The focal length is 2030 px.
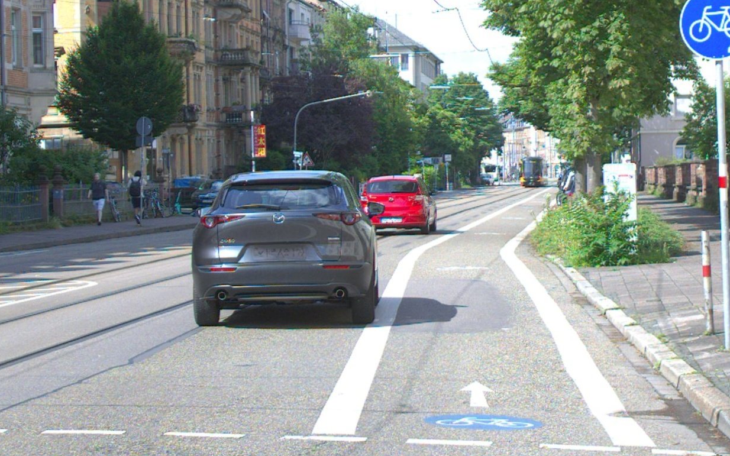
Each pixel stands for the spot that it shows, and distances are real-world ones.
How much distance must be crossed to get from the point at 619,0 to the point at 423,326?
63.0 feet

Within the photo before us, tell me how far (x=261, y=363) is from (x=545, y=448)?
5.09 metres

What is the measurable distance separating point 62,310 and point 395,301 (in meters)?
3.68

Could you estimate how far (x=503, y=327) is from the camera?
19.4 metres

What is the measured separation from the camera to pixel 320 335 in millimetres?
18643

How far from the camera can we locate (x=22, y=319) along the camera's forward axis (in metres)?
21.6

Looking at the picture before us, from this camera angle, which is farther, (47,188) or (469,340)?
(47,188)

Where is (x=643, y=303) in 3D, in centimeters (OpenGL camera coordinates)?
(305, -82, -2218)

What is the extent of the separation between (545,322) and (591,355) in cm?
315

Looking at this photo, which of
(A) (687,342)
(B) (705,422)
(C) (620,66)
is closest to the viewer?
(B) (705,422)

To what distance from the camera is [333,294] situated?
19.1 meters

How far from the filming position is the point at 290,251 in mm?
19174

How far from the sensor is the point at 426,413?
1277cm

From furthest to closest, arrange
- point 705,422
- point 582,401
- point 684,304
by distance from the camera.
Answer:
point 684,304 > point 582,401 > point 705,422

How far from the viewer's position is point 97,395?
13719 millimetres

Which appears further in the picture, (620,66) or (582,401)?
(620,66)

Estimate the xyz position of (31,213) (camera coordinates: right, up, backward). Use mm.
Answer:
(-9404, 399, -57208)

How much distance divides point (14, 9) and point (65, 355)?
6162 cm

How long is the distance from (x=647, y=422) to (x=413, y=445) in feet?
6.46

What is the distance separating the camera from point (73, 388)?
14260 millimetres

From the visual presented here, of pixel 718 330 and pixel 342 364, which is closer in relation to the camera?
pixel 342 364

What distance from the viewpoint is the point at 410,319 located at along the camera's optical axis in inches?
793

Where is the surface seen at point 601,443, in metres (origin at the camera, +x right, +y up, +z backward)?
(1.36, -1.22, -11.61)
